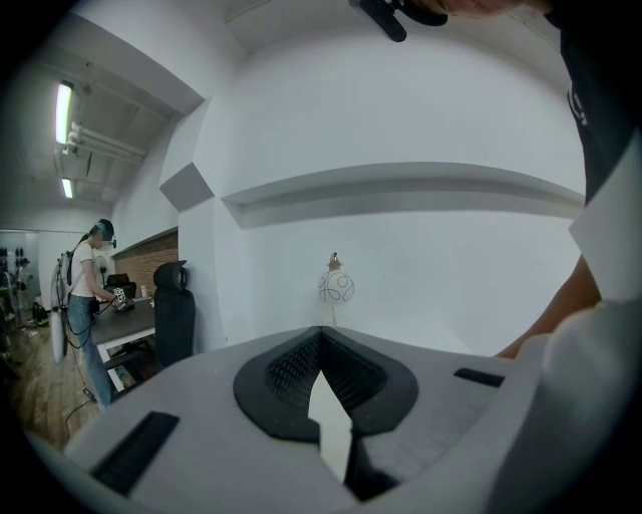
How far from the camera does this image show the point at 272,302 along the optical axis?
800 millimetres

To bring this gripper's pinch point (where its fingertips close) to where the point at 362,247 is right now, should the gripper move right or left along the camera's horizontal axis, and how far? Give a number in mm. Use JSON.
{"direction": "right", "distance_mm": 184}

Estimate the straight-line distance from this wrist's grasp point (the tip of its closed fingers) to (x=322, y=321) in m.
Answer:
0.685

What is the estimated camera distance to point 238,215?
2.645 feet

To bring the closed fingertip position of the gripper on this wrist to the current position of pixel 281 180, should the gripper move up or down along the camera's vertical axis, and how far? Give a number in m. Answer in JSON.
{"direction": "up", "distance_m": 0.369}

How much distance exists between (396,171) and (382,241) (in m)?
0.306

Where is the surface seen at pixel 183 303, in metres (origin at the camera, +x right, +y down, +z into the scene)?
(-0.631, 0.225, 0.537)

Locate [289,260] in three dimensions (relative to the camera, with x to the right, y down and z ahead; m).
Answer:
(-0.158, 0.029, 0.763)

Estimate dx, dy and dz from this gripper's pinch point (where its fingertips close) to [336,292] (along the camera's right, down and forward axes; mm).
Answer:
(46, 73, 384)

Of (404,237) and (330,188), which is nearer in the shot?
(404,237)

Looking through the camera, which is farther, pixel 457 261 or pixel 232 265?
pixel 232 265

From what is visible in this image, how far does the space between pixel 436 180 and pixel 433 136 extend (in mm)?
207

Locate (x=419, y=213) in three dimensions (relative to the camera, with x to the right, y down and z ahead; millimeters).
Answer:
(447, -187, 597)

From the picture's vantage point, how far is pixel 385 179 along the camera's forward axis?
61.3 centimetres

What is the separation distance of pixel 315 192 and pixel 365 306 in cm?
60.2

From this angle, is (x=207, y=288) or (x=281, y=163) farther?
(x=207, y=288)

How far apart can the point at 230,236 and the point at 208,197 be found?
0.241 meters

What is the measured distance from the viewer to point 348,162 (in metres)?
0.515

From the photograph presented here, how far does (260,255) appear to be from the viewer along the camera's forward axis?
80.8 centimetres

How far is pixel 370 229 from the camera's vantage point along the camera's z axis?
65.7cm

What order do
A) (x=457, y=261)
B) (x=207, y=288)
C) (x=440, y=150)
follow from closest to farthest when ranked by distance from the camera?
(x=440, y=150), (x=457, y=261), (x=207, y=288)

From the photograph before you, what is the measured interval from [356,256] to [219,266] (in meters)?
0.673

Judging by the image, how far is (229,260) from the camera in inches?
29.17

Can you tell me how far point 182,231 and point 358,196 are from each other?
1.050 m

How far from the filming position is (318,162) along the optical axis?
54.4 centimetres

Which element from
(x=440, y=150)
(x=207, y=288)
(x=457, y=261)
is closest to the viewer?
(x=440, y=150)

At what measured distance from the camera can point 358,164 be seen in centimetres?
50.5
